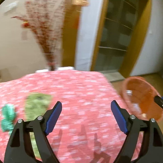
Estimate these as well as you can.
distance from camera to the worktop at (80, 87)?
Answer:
275 mm
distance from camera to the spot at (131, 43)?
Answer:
1172 mm
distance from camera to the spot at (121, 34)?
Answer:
1072 mm
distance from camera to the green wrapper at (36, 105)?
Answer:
183 mm
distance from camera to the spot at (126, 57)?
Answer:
1383 mm
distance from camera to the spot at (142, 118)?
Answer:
182 mm
